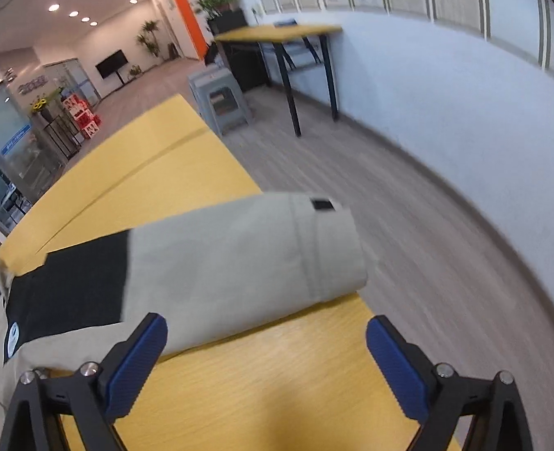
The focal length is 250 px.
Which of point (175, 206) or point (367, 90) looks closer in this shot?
point (175, 206)

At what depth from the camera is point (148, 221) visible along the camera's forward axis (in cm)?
32.2

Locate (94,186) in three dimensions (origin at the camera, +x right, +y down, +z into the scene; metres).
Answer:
(-0.409, -0.097, 0.459)

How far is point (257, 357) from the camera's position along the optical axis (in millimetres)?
187

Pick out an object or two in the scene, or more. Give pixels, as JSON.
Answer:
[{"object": "side table", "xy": [283, 33]}, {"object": "beige sleeve cuff", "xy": [316, 247]}]

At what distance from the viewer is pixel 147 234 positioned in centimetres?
29.2

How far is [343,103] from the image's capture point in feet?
4.95

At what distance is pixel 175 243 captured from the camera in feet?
0.89

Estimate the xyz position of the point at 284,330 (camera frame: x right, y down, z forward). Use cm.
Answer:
(0.7, 8.7, 19.6)

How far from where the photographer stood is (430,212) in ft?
3.35

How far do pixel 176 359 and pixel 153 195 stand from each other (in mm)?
252

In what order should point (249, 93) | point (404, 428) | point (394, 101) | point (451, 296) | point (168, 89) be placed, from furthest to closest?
point (168, 89) > point (249, 93) > point (394, 101) > point (451, 296) > point (404, 428)

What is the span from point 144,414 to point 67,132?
5010mm

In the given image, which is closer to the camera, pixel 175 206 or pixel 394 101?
pixel 175 206

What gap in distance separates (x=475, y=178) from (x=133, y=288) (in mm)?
1279

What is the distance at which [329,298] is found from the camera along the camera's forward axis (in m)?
0.20

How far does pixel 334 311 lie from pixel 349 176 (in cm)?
116.2

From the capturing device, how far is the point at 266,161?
4.864 ft
